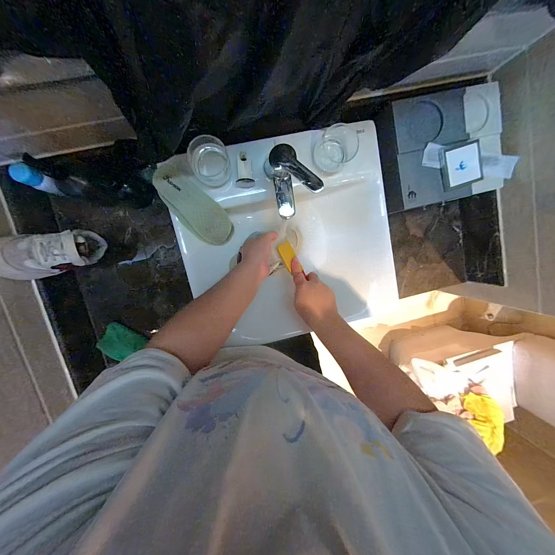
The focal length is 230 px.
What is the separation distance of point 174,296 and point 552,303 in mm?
958

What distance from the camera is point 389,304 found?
1.577m

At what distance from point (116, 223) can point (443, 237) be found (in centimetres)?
91.8

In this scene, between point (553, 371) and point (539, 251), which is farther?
point (553, 371)

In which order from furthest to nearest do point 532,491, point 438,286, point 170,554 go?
point 532,491 > point 438,286 > point 170,554

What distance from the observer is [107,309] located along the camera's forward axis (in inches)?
24.21

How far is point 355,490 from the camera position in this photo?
0.610ft

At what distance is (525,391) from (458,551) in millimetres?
1958

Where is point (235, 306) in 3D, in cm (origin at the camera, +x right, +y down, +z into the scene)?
(-7.6, 5.3, 42.3)

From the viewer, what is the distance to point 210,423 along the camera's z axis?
0.695 feet

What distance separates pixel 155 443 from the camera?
0.185 metres

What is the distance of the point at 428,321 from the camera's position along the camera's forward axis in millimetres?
1623

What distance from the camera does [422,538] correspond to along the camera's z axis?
17.0 centimetres

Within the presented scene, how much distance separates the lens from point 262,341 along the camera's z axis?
1.879 feet

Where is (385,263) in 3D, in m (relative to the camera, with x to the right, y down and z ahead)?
(0.260, -0.033, 0.563)

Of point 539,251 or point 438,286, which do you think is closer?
point 539,251

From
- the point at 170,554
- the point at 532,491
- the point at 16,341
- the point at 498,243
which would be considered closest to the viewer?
the point at 170,554

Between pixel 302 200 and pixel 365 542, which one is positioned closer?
pixel 365 542

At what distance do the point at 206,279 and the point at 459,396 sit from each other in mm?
1168

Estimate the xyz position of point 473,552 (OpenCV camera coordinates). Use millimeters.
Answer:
(139, 195, 165)

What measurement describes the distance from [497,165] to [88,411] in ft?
2.769

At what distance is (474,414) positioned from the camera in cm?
95.0

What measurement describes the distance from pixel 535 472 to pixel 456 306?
0.899 meters
